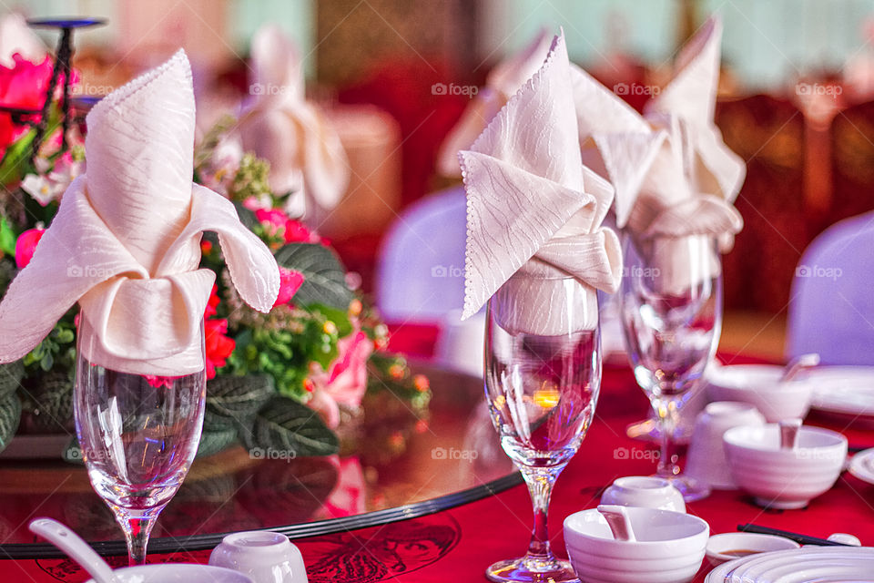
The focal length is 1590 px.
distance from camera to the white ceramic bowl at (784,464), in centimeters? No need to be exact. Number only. 137
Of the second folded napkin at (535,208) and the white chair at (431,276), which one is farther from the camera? white chair
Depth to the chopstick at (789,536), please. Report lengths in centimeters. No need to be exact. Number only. 127
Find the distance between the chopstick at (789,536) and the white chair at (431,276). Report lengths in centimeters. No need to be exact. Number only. 154
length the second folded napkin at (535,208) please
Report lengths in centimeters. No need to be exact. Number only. 22
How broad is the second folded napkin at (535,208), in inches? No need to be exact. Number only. 4
